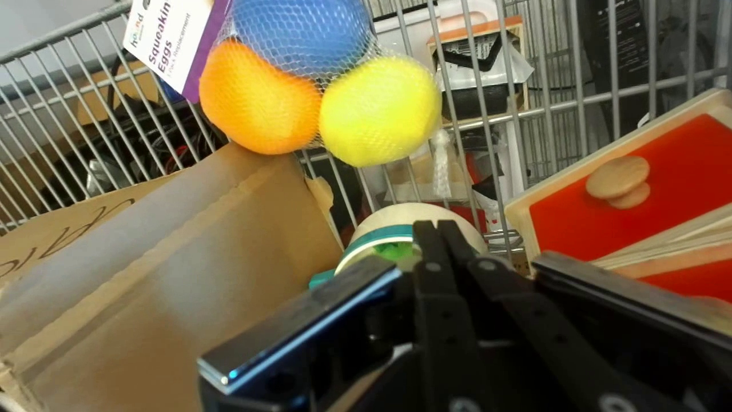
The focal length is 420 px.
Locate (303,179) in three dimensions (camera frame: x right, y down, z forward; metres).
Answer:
(-0.052, -0.022, 0.351)

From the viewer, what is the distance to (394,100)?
24.8 cm

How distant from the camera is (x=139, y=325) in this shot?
0.792 feet

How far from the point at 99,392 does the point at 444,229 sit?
0.204 m

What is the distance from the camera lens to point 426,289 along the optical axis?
11.1cm

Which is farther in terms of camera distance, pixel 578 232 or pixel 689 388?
pixel 578 232

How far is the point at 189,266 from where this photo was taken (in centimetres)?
26.7

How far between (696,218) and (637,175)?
0.147 feet

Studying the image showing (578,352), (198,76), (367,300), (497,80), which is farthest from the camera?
(497,80)

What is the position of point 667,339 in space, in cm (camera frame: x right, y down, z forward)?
(7.0, 3.1, 9.7)

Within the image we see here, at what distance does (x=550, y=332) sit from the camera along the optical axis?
0.091 meters

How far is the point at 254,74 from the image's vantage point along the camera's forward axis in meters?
0.256

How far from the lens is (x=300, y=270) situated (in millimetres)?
343

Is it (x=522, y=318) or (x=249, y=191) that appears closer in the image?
(x=522, y=318)

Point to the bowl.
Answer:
[409,213]

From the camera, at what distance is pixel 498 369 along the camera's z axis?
8.8 centimetres

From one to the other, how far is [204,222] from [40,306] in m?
0.097

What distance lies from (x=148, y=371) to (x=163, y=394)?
0.018 metres
